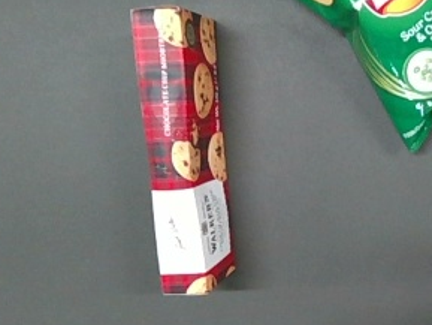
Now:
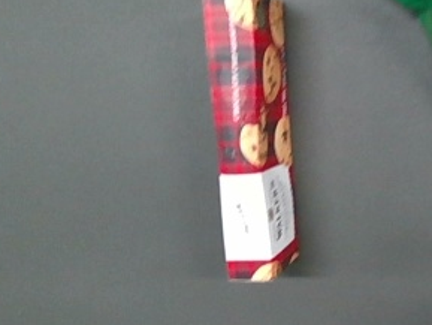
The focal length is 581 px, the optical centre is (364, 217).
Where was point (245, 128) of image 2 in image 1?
[177, 144]
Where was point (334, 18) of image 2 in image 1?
[264, 36]
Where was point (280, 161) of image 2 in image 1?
[214, 175]
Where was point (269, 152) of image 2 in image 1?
[202, 167]
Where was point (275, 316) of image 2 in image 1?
out of view
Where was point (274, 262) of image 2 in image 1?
[208, 276]
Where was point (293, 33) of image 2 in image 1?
[225, 51]
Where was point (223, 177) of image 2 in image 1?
[155, 193]
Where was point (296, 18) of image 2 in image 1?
[228, 36]
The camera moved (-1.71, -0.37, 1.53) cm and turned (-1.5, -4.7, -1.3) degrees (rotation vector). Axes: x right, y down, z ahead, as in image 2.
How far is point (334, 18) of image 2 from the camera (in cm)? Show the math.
Same point in image 1: (264, 36)
Lens distortion: small
Corrected for the turn = (264, 36) rotated by (1.5, 4.7, 1.3) degrees = (316, 19)
Shift in x = 316 - 334 = -18 px
Pixels from centre = 316 - 364 = -48 px
Depth = (focal length × move right - pixels from centre × move ahead) / shift = (581 × (-1.71) - (-48) × 1.53) / (-18) = (-993.51 - (-73.44)) / (-18) = -920.07 / (-18) = 51.1 cm
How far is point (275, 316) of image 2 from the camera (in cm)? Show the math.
Same point in image 1: out of view, so can't triangulate
Depth by eye ≈ 58.4 cm
